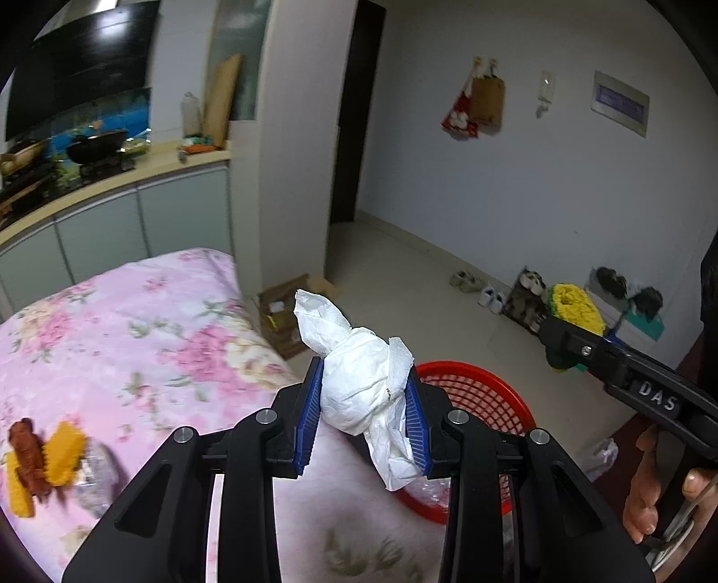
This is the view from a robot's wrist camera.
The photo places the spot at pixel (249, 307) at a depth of 123.6 cm.
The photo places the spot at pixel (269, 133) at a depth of 72.3 cm.
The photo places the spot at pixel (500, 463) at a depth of 6.1 cm.
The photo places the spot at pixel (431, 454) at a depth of 6.4 cm.
